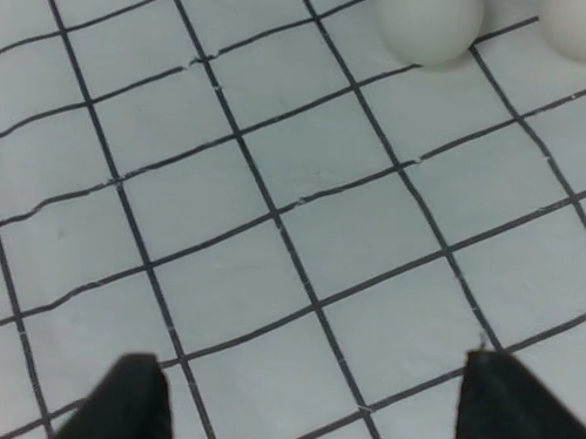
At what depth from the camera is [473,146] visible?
38.7 centimetres

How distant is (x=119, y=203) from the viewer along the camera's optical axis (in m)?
0.39

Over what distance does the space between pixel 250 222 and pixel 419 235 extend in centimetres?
6.0

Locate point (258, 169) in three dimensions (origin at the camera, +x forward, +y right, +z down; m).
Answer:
(0.391, -0.013, -0.019)

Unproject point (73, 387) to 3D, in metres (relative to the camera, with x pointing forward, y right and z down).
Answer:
(0.354, -0.073, 0.056)

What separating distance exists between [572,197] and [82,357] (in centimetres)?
17.8

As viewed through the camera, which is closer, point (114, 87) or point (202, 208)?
point (202, 208)

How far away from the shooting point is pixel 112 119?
1.345 feet

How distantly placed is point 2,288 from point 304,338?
0.11 meters

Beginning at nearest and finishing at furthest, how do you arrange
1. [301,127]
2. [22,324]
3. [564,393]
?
[564,393] → [22,324] → [301,127]

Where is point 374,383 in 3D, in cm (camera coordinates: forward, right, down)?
(34.6, 2.6, 5.3)

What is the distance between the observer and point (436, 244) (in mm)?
368

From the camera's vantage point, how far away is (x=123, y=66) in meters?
0.42

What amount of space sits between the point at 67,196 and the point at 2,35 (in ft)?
0.29

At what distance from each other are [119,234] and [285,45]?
4.05 inches

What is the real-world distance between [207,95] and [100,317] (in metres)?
0.10

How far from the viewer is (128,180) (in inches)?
15.57

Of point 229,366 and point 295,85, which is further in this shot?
point 295,85

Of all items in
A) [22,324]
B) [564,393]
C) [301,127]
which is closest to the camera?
[564,393]

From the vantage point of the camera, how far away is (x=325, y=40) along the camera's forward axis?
420mm

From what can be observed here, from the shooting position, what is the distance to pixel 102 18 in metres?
0.44

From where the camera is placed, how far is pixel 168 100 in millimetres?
412

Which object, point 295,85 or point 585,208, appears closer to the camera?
point 585,208
